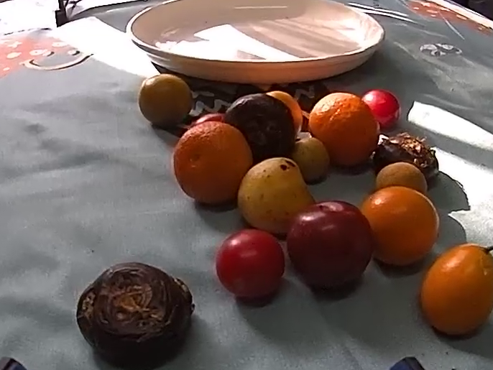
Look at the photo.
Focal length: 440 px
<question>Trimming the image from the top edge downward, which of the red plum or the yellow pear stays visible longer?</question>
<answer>the red plum</answer>
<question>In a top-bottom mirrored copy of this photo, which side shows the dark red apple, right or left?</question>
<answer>right</answer>
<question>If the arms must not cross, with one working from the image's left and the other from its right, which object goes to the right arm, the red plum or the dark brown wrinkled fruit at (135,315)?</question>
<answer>the red plum</answer>
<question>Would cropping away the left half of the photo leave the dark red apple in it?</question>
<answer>yes</answer>
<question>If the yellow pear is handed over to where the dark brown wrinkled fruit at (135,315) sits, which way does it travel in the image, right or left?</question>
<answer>left</answer>
